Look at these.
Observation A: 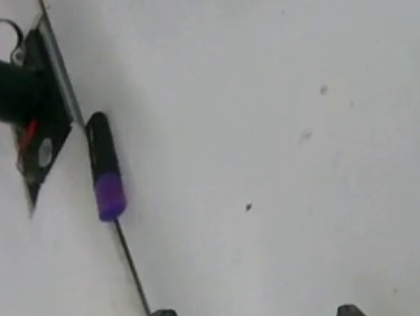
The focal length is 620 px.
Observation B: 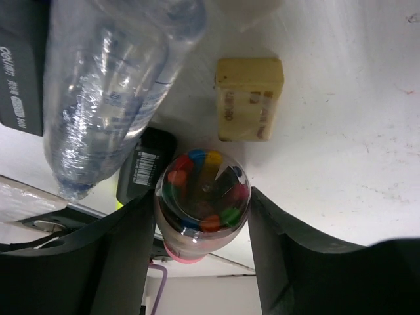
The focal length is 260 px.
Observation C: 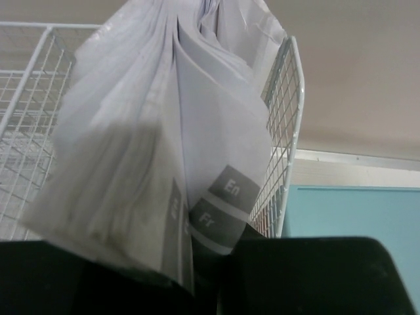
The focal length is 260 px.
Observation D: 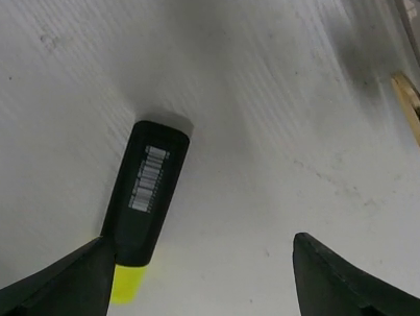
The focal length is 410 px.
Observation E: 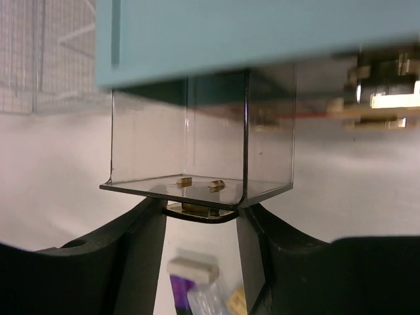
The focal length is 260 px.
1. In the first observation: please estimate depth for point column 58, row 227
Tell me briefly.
I'd estimate 57.3 centimeters.
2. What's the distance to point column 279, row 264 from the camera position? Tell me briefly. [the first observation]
I'd say 33.8 centimeters.
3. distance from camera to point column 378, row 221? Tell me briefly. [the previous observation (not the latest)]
20.3 centimeters from the camera.
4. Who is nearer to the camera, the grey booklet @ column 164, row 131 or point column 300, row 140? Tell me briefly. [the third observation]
The grey booklet @ column 164, row 131 is closer.
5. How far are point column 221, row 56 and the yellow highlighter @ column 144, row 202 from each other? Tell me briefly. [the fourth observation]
I'd say 7.0 centimeters.
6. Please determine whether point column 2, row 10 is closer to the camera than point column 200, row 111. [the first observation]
no
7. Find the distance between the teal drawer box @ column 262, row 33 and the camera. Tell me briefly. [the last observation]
It's 8.1 centimeters away.
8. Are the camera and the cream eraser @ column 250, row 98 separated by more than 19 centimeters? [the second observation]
no
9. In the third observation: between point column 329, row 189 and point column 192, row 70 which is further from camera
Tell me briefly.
Point column 329, row 189 is further.
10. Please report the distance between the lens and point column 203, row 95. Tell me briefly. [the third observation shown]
Roughly 7.6 centimeters.
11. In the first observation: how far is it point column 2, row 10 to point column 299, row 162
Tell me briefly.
Somewhere around 59.5 centimeters.
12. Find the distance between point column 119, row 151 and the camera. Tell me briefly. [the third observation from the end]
I'd say 6.0 centimeters.
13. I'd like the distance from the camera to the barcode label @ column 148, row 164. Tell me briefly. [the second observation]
Roughly 12.9 centimeters.
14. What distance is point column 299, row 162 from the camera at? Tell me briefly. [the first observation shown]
Close to 34.2 centimeters.
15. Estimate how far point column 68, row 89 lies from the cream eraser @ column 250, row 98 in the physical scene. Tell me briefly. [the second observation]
Estimated: 5.4 centimeters.
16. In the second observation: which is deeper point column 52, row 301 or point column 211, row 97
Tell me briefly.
Point column 211, row 97 is farther.
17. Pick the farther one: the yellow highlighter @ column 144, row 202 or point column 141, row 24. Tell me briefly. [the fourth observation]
The yellow highlighter @ column 144, row 202.
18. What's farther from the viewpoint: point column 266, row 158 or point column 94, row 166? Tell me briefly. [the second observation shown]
Point column 266, row 158 is more distant.
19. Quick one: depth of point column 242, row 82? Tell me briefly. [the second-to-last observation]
Point column 242, row 82 sits about 16.4 centimeters away.
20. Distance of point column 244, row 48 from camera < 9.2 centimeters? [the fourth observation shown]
no
